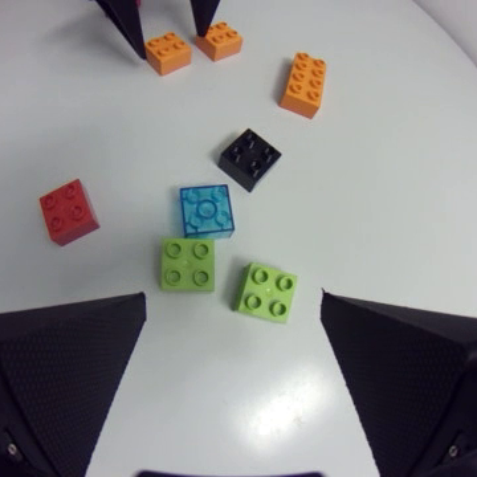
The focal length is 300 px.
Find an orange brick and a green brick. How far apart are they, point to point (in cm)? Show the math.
Orange brick: at (306, 80), depth ≈ 23.7 cm
Green brick: at (186, 252), depth ≈ 17.5 cm
Difference in the image plane ≈ 16.8 cm
Depth difference = 23.7 − 17.5 = 6.2 cm
Distance = √(difference in the image plane² + depth difference²) = √(16.8² + 6.2²) = 17.9 cm
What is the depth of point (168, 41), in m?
0.224
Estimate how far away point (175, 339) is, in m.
0.177
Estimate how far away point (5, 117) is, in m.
0.196
